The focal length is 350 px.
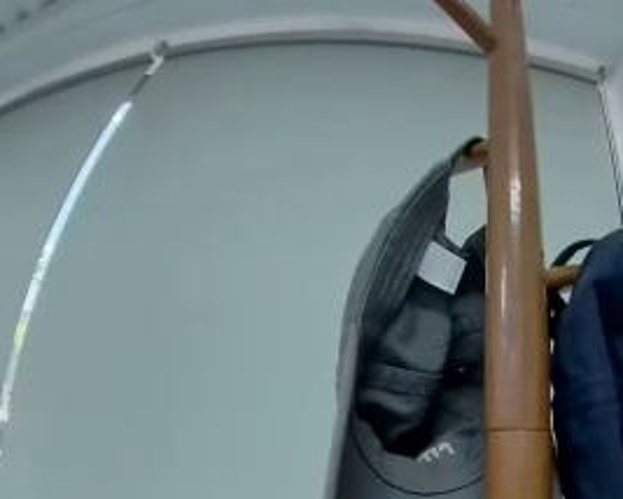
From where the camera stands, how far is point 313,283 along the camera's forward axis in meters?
0.902

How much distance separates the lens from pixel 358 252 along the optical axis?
2.988 ft

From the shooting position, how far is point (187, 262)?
1046 millimetres

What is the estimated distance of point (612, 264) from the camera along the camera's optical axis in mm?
125

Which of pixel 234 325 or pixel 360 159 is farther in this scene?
pixel 360 159

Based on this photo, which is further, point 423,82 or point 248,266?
point 423,82

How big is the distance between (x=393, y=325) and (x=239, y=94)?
1349mm

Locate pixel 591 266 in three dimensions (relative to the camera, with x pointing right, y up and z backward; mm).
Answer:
(124, 0, -130)

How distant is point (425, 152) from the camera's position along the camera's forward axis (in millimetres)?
1028

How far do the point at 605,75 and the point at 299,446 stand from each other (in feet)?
5.204

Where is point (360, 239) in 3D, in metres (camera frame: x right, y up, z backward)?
(0.119, 0.028, -0.930)

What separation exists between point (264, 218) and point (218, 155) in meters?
0.324

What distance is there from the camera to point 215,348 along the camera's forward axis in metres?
0.894

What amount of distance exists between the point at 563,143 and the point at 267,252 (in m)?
0.928

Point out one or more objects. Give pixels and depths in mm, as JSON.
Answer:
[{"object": "pole", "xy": [512, 315], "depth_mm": 142}]

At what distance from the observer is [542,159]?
931 mm

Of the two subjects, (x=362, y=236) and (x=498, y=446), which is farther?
(x=362, y=236)

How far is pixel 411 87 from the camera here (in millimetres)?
1192
